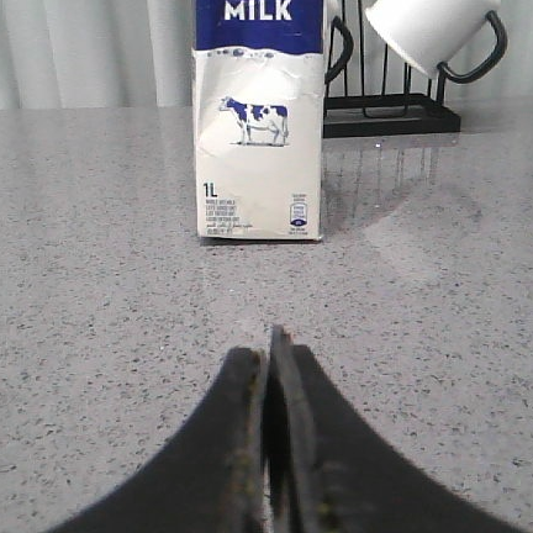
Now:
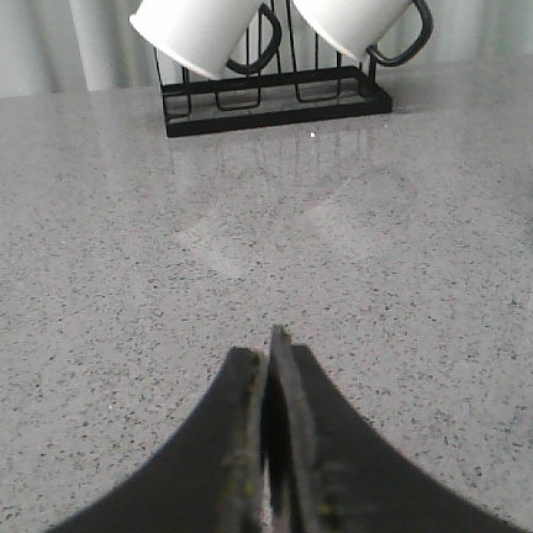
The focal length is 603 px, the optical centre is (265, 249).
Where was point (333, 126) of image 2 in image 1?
[399, 141]
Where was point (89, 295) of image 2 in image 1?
[147, 260]
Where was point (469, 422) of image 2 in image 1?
out of view
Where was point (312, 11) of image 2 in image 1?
[385, 25]
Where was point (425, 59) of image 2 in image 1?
[493, 93]
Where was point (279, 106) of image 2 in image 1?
[344, 123]
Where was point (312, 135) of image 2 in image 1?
[377, 148]
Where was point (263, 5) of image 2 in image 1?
[336, 18]
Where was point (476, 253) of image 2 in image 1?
out of view
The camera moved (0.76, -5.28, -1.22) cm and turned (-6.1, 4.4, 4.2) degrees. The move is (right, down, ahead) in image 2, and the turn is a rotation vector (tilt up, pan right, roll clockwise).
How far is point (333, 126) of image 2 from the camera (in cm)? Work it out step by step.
Same point in image 1: (399, 141)
Lens distortion: small
Corrected for the turn = (399, 141) rotated by (6.1, -4.4, -4.2) degrees = (343, 67)
Disparity in y = 67 - 126 = -59 px
Pixels from centre = 67 - 249 = -182 px
Depth = (focal length · move down - pixels from centre · move ahead) / disparity = (603 · (-5.28) - (-182) · (-1.22)) / (-59) = (-3183.84 - 222.04) / (-59) = -3405.88 / (-59) = 57.7 cm
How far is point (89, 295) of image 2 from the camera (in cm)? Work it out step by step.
Same point in image 1: (147, 260)
Lens distortion: small
Corrected for the turn = (147, 260) rotated by (6.1, -4.4, -4.2) degrees = (96, 206)
Disparity in y = 206 - 295 = -89 px
Pixels from centre = 206 - 249 = -43 px
Depth = (focal length · move down - pixels from centre · move ahead) / disparity = (603 · (-5.28) - (-43) · (-1.22)) / (-89) = (-3183.84 - 52.46) / (-89) = -3236.3 / (-89) = 36.4 cm
